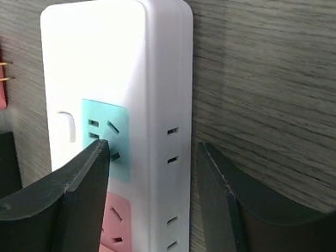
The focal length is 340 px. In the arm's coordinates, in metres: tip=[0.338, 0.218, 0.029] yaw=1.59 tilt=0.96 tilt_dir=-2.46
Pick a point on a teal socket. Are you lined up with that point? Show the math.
Teal socket: pixel (105, 132)
Going straight down, the gripper lands at: (153, 150)
Gap right in the picture ~ -0.017 m
Gap up in the picture ~ 0.007 m
Picture right, in the arm's axes = (cos(yaw), sin(yaw)) = (cos(1.59), sin(1.59)) = (-0.019, 1.000)
Picture up, in the arm's axes = (-sin(yaw), cos(yaw)) = (-1.000, -0.019)
Move = gap right * picture right + gap up * picture up = -0.017 * (-0.019, 1.000) + 0.007 * (-1.000, -0.019) = (-0.007, -0.017) m
Target = tip + move = (0.338, 0.218) + (-0.007, -0.017) = (0.331, 0.201) m
Length of the move = sqrt((-0.007)**2 + (-0.017)**2) = 0.018 m
Lined up (within 0.02 m)? 0.018 < 0.02, so yes
